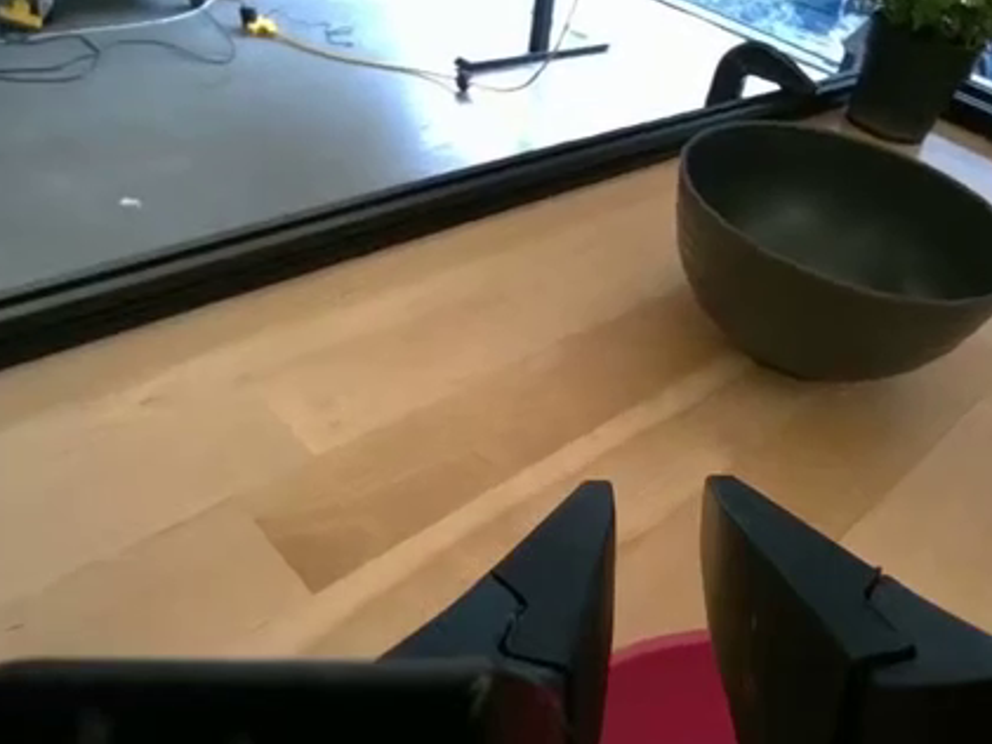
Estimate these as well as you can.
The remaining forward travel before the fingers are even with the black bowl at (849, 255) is 29.8 cm.
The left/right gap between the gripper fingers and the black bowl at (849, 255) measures 13.0 cm right.
